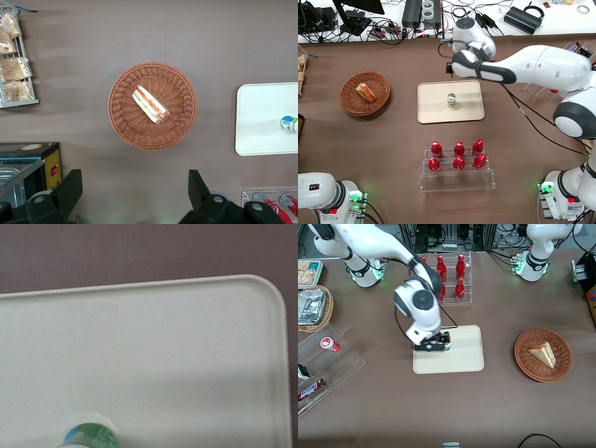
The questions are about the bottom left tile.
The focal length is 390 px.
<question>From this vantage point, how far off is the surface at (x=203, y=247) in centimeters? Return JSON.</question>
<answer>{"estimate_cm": 34.6}</answer>
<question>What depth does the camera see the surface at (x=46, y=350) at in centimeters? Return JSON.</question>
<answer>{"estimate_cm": 35.4}</answer>
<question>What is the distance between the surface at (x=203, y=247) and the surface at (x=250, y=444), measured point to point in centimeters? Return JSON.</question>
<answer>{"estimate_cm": 18.4}</answer>
